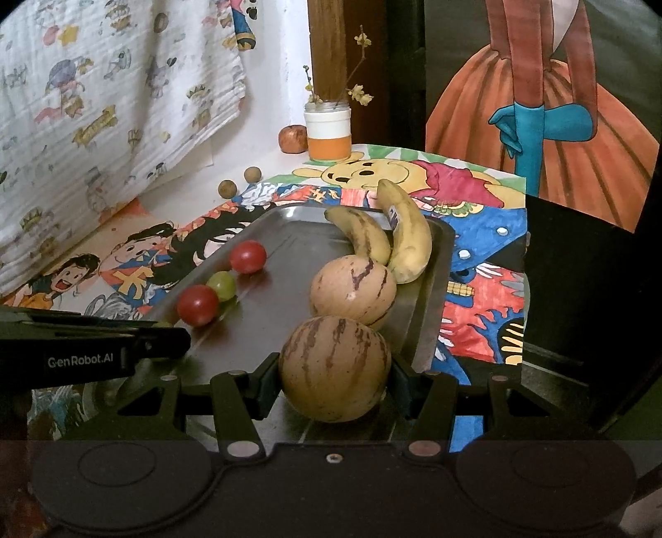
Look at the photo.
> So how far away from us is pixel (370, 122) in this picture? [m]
0.628
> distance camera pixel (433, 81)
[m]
0.589
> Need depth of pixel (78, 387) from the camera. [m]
0.161
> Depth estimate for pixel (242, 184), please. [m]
0.458
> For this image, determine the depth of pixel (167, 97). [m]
0.352
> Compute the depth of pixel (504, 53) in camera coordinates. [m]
0.453
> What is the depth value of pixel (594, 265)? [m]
0.591
